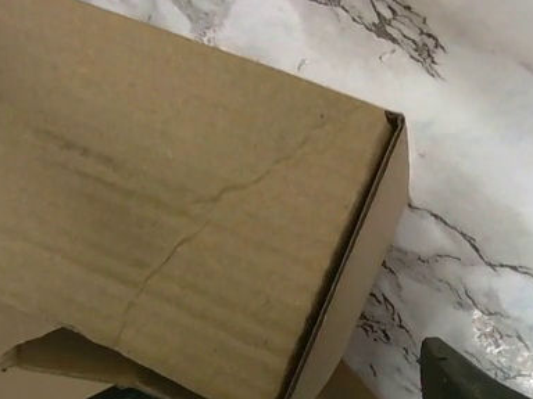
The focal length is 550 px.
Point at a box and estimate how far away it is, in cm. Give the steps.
Location: (190, 207)
Opposite edges: (40, 370), (161, 30)
Size in pixels = √((161 − 40)² + (370 − 30)²) = 361 px
Actual size ≈ 6.7 cm
Depth = focal length × actual size ÷ size in pixels = 550 × 6.7 ÷ 361 = 10.2 cm
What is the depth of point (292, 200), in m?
0.091
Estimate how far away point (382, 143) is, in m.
0.089
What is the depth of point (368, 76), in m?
0.192
